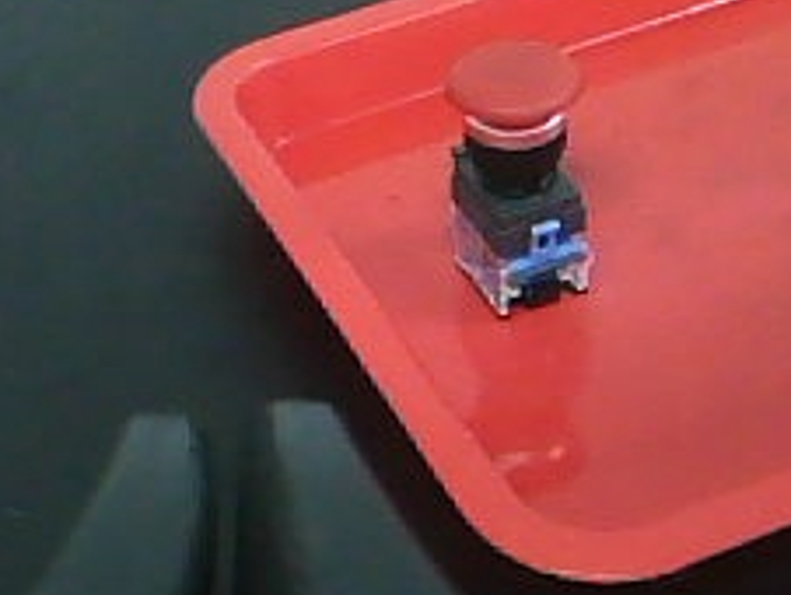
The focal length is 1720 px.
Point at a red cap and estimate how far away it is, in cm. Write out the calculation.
Location: (512, 92)
Edge pixels: (449, 94), (575, 94)
Size in pixels = 575 − 449 = 126 px
Actual size ≈ 3.5 cm
Distance from the camera = focal length × actual size ÷ size in pixels = 1720 × 3.5 ÷ 126 = 47.8 cm
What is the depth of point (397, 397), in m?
0.45
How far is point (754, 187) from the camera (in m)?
0.55
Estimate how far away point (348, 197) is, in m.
0.58
